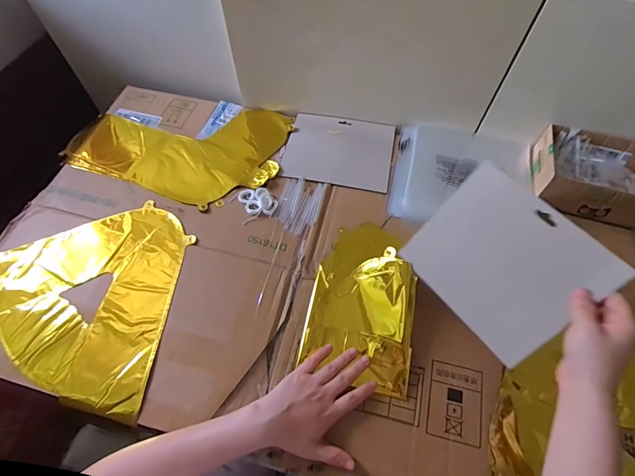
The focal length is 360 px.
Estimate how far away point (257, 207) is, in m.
0.592
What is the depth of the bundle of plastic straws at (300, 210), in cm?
60.0
